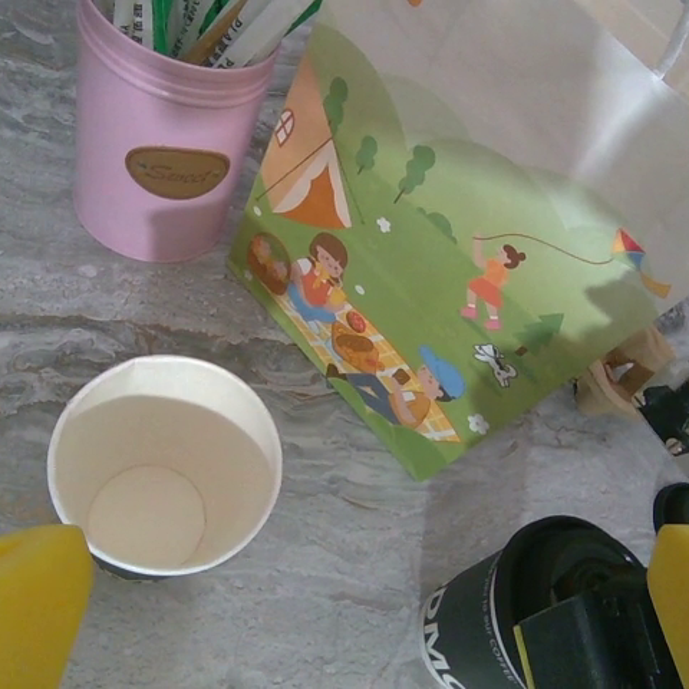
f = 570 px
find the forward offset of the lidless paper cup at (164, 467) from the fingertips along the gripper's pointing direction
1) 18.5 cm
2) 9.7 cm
1
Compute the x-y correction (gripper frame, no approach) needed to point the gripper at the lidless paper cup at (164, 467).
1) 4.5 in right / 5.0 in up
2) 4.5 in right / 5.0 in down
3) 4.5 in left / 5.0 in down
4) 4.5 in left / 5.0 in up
3
